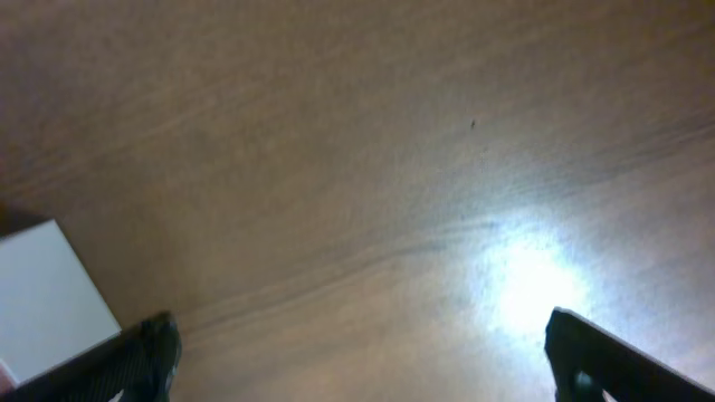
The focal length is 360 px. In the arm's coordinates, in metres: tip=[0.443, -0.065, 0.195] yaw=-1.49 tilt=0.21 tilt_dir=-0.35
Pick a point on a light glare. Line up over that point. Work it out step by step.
Light glare: at (536, 278)
Where the gripper would land: (332, 184)
Offset right in the image ≈ 0.185 m
Offset up in the image ≈ -0.089 m
Image right, in the arm's axes = (cos(yaw), sin(yaw)) = (cos(-1.49), sin(-1.49)) = (0.081, -0.997)
Image up, in the arm's axes = (-sin(yaw), cos(yaw)) = (0.997, 0.081)
Move = offset right · image right + offset up · image up = 0.185 · (0.081, -0.997) + (-0.089) · (0.997, 0.081) = (-0.074, -0.192) m
Goal = tip + move = (0.443, -0.065) + (-0.074, -0.192) = (0.369, -0.257) m
Length of the move = √((-0.074)² + (-0.192)²) = 0.206 m
Lined up already (within 0.02 m)? 0.206 ≥ 0.02, so no
